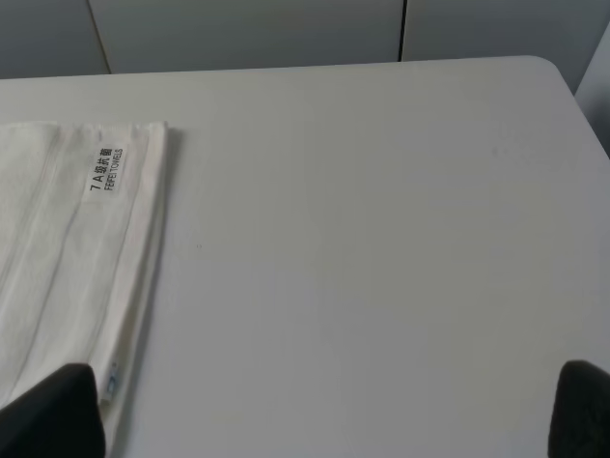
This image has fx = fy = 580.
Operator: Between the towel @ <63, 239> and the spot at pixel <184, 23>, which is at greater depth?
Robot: It's the spot at pixel <184, 23>.
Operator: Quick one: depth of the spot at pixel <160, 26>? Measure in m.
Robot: Around 0.717 metres.
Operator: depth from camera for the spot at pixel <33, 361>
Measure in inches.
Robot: It's roughly 16.0 inches from the lens.
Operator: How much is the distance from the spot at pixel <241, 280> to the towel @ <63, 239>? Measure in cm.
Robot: My estimate is 15.5 centimetres.
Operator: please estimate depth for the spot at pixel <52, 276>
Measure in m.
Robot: The camera is 0.454 metres from the spot at pixel <52, 276>.
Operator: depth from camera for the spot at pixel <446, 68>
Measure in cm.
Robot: 63.6 centimetres from the camera.
